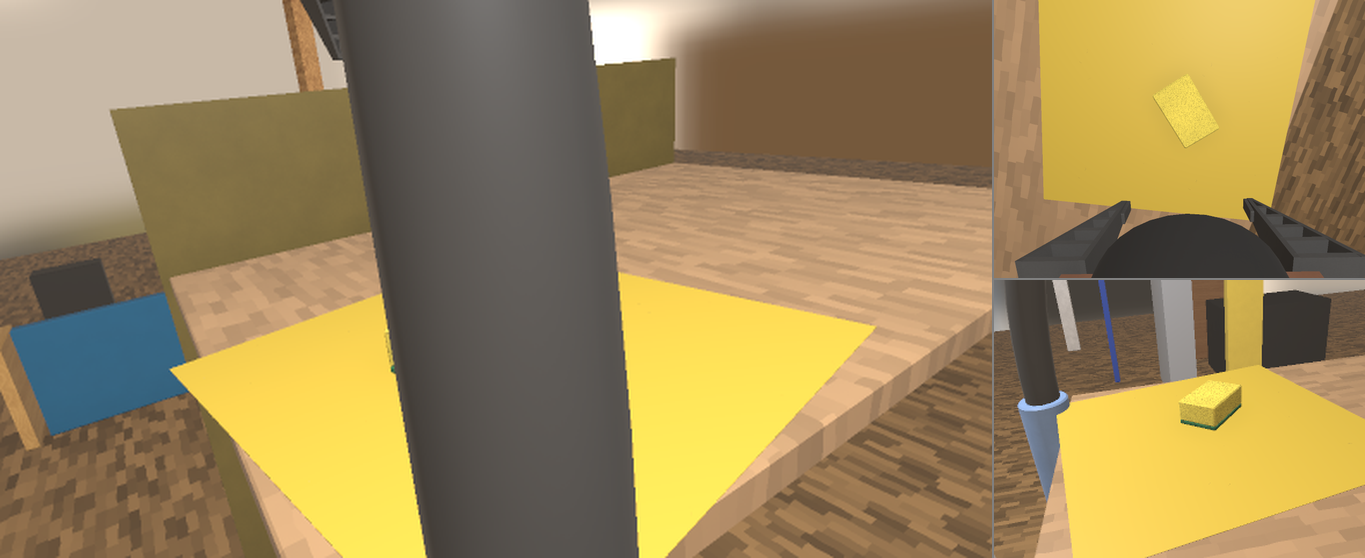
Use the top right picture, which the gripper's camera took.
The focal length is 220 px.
**Question:** What distance is the sponge located at (1186, 111) from the camera at?
**Answer:** 344 mm

**Question:** Check whether the distance from the camera to the spot at pixel (1087, 126) is below 800 mm.
**Answer:** yes

**Question:** If you measured straight from the spot at pixel (1087, 126) to the spot at pixel (1087, 56) with a ruler, what would you get?
**Answer:** 116 mm

**Question:** Could you estimate how far the spot at pixel (1205, 101) is from the camera?
**Answer:** 379 mm

**Question:** If you measured straight from the sponge located at (1186, 111) to the spot at pixel (1234, 78) with a ruler, what would you get?
**Answer:** 103 mm

**Question:** Tell me how far it is between the spot at pixel (1107, 40) and the spot at pixel (1075, 132).
**Answer:** 167 mm

**Question:** Please report the distance between the lens and the spot at pixel (1234, 78).
**Answer:** 370 mm

